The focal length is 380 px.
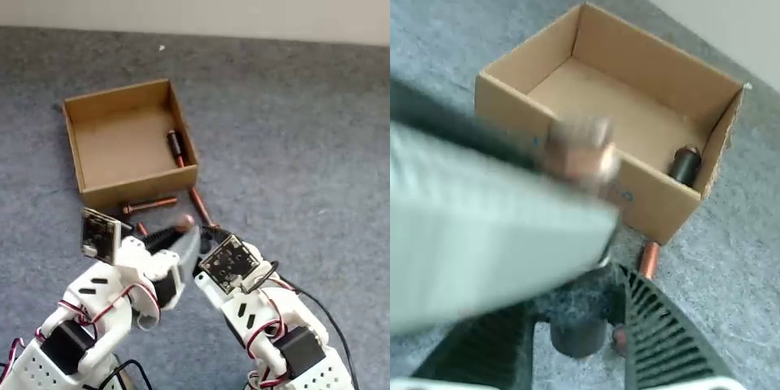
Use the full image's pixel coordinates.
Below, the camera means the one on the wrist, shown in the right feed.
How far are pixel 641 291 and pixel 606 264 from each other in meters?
0.012

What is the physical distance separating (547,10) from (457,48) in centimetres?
12.8

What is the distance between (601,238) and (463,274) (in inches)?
1.68

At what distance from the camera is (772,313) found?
0.795 ft

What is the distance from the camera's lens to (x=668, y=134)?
0.330 m

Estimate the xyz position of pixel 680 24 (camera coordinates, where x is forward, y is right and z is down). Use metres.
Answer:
(0.480, 0.120, -0.214)

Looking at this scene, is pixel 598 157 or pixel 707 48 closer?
pixel 598 157

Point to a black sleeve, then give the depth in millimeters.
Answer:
(576, 335), 110 millimeters

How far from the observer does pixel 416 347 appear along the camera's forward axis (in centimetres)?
18.5

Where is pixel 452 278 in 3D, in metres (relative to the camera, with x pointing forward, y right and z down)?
(0.065, -0.022, 0.014)

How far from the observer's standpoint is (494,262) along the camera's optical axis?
71 mm

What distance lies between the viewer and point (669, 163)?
12.11 inches

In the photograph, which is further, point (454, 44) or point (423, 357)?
point (454, 44)

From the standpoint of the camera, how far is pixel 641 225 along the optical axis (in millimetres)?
251

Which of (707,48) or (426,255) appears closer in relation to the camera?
(426,255)

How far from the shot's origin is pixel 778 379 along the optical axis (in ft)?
0.705

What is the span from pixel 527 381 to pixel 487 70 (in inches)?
7.92

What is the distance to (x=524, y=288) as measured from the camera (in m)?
0.078
